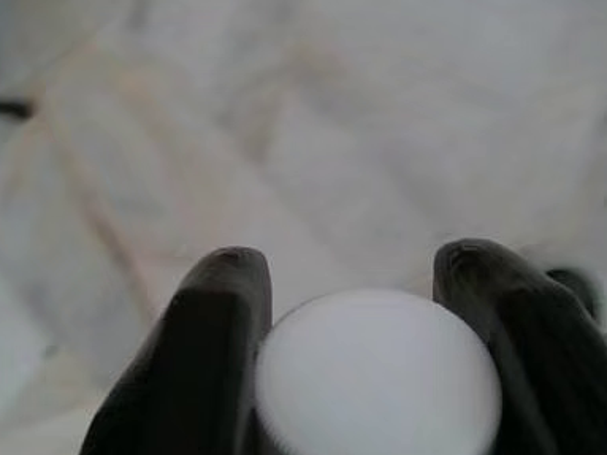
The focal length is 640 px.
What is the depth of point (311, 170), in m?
0.692
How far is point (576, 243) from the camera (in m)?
0.619
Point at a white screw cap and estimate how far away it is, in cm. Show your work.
Location: (376, 400)
Opposite edges: (260, 426), (498, 426)
Size in the image = 498 − 260 = 238 px
True size ≈ 2.5 cm
Distance = focal length × true size / size in the image = 640 × 2.5 / 238 = 6.7 cm
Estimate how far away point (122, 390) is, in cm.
6.2
